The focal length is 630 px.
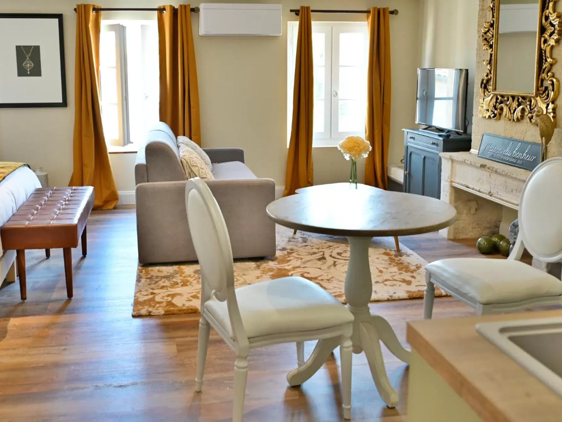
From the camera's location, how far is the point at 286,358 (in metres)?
2.93

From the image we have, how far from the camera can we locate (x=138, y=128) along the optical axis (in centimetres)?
677

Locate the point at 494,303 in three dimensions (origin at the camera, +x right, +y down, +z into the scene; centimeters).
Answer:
(84, 36, 248)

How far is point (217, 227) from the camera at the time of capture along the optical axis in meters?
2.06

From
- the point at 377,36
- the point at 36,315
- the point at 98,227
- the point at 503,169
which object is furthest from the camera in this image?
the point at 377,36

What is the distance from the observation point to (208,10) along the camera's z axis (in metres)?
6.25

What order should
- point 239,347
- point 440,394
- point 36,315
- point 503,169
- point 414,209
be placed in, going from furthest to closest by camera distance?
point 503,169 → point 36,315 → point 414,209 → point 239,347 → point 440,394

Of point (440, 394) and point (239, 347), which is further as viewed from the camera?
point (239, 347)

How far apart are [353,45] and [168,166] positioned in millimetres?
3397

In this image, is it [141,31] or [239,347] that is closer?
[239,347]

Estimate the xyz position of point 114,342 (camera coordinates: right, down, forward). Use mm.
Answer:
(-835, 656, 3144)

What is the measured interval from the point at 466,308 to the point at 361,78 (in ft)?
13.0

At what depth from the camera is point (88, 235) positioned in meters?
5.30

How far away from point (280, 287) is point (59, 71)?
4.73 meters

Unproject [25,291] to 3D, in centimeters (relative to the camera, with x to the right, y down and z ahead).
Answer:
(-151, 48, 370)

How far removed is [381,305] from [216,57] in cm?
381

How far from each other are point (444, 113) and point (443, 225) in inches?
139

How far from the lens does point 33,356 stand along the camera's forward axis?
2979 millimetres

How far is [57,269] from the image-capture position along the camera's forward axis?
4.35 m

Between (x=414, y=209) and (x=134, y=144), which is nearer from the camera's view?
(x=414, y=209)

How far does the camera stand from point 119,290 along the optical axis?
3924mm

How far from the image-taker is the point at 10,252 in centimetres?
376

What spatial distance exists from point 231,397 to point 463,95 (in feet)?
12.4
